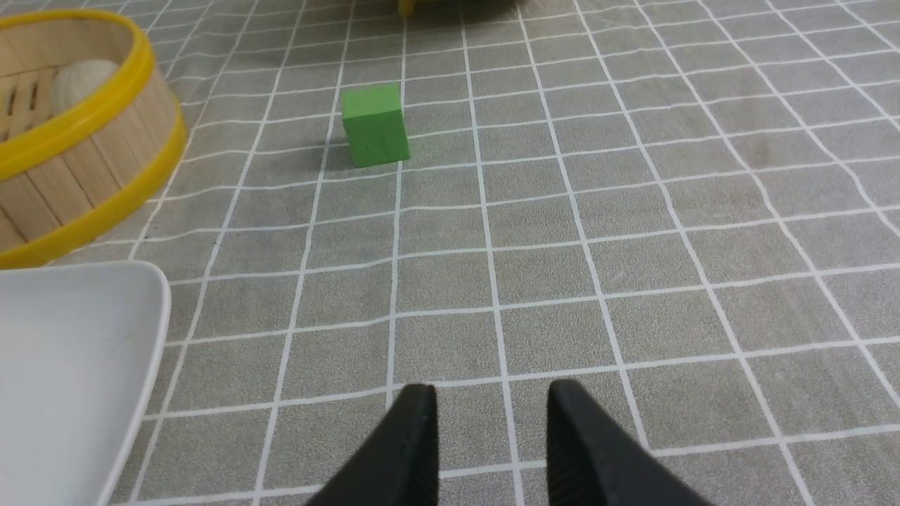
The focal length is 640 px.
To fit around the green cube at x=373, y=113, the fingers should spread 3.5 cm.
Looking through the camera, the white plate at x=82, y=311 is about 30.8 cm away.
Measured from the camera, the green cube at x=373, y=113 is 38.0 cm away.
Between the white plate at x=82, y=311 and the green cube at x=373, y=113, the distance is 18.6 cm.
